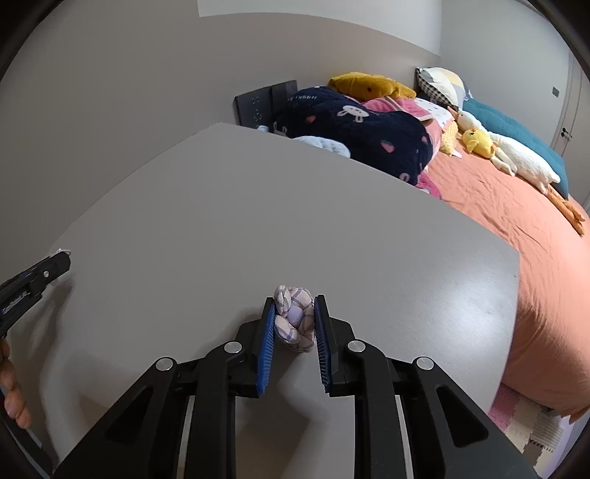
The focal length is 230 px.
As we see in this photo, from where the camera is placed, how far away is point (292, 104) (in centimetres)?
38.2

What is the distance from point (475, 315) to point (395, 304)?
0.233 feet

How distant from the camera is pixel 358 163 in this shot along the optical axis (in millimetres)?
243

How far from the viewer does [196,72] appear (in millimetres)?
265

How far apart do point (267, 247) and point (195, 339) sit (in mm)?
87

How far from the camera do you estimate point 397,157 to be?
302mm

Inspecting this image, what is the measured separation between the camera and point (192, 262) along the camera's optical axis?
0.169 meters

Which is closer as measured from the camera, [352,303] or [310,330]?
[310,330]

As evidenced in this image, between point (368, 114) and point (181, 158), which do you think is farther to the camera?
point (368, 114)

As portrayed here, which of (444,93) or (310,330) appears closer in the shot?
(310,330)

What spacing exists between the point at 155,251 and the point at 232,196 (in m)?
0.093

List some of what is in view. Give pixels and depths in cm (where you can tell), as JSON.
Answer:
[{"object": "table", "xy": [258, 221], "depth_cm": 19.3}, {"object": "navy blanket", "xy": [361, 129], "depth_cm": 31.7}, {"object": "orange sheet", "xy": [516, 228]}, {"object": "black socket panel", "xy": [258, 105], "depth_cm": 39.8}]

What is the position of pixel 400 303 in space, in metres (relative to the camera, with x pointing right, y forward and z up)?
(0.072, 0.140, -0.038)

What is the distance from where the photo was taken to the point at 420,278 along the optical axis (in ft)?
0.492

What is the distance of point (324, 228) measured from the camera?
18.4cm

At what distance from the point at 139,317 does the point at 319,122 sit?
380 millimetres

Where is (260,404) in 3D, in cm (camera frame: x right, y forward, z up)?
(-2.0, 10.7, -9.0)

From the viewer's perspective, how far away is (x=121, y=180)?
27.3 centimetres
